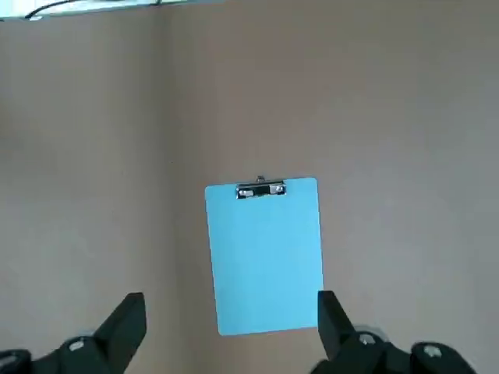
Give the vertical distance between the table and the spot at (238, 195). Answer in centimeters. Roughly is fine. Relative to the table, the height of the spot at (238, 195) is 0 cm.
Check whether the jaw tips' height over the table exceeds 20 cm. yes
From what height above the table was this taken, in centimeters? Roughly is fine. The lens's height over the table is 59 cm.
